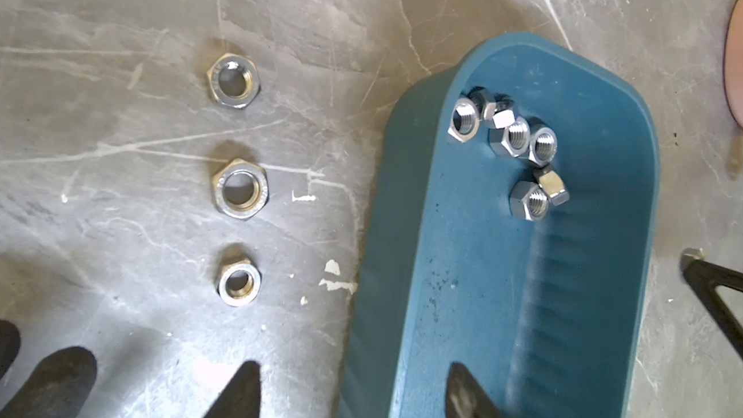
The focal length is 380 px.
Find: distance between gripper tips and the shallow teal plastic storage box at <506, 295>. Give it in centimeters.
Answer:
19.9 centimeters
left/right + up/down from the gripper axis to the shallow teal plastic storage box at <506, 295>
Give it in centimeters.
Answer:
Right by 10.8 centimeters, down by 10.2 centimeters
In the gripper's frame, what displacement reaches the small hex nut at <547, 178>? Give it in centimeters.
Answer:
Right by 13.1 centimeters, down by 3.1 centimeters, forward by 15.7 centimeters
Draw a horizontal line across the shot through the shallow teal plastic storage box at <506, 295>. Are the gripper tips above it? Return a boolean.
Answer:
False
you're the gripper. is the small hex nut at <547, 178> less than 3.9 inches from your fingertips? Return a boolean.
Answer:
False
